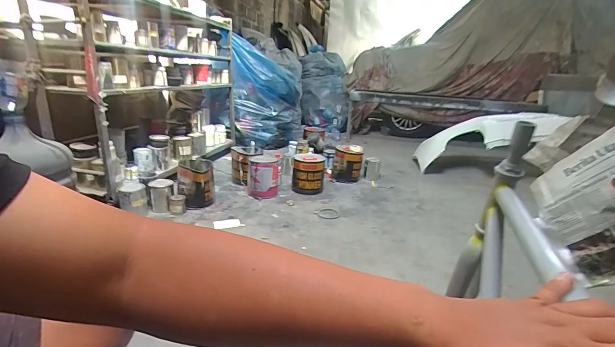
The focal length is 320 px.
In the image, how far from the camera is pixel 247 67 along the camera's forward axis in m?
2.595

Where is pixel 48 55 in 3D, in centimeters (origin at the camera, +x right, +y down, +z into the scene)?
(-112.8, -51.4, 139.1)

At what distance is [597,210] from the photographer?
0.660 m

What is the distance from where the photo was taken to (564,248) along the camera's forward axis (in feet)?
2.328

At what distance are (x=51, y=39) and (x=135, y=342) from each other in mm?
1327

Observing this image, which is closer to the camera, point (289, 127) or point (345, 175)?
point (345, 175)

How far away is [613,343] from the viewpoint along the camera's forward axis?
0.640ft

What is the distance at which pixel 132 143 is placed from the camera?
176.9 cm

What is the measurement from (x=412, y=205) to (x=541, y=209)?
910 mm

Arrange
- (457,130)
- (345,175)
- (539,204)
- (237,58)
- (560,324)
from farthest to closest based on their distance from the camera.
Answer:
(237,58), (457,130), (345,175), (539,204), (560,324)

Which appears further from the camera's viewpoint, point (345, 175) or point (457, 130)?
point (457, 130)

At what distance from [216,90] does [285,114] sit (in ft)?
1.865

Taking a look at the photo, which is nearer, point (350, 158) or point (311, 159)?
point (311, 159)

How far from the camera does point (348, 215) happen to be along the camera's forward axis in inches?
59.50

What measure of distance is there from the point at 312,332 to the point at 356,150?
1756mm

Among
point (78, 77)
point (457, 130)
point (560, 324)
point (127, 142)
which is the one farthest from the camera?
point (457, 130)

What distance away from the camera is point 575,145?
700mm

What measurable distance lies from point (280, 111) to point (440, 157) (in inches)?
50.10

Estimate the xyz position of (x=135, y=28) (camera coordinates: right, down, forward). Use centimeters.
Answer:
(-94.9, -79.8, 176.4)

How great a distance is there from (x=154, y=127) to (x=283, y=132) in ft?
3.445

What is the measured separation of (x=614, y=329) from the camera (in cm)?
20.2

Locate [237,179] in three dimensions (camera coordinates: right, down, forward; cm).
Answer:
(-41.9, 3.7, 190.6)

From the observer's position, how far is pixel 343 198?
1730 mm
